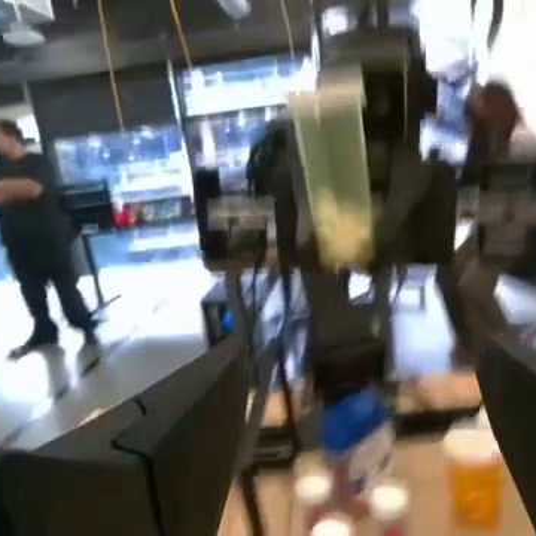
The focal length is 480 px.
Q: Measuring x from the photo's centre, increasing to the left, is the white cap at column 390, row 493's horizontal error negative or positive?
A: negative
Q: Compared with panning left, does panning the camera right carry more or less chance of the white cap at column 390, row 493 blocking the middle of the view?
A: more
